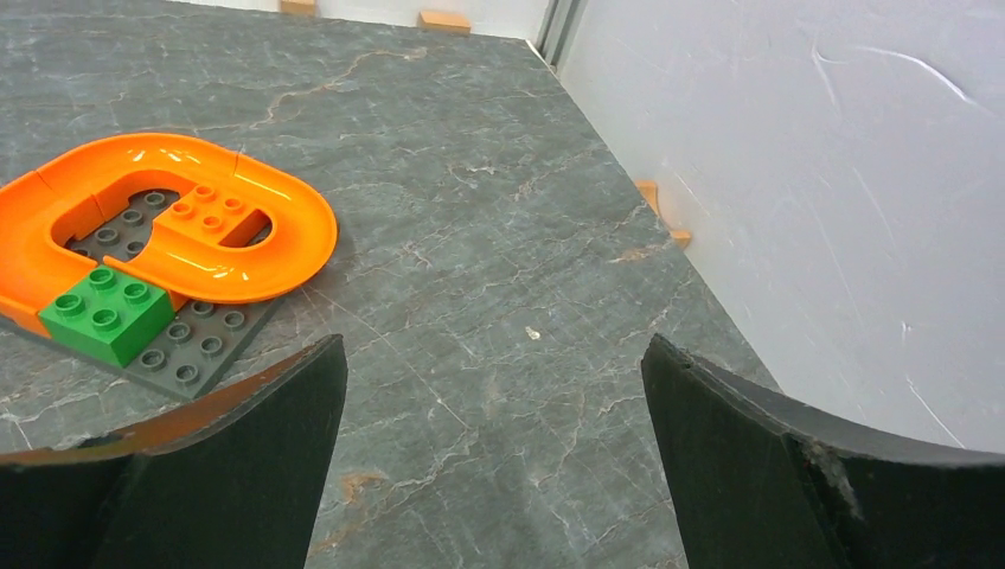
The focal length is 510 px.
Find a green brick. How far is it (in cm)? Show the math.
Location: (109, 314)
Opposite edges: (77, 283), (143, 349)
Apparent size = sqrt((143 - 77)^2 + (349 - 283)^2) = 93 px
Real size: about 3.7 cm
Distance = focal length * real size / apparent size = 510 * 3.7 / 93 = 20.3 cm
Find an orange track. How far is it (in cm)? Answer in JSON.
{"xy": [68, 196], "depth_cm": 24.4}
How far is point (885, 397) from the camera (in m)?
0.29
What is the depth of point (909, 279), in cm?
28.0
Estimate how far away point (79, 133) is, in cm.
30.5
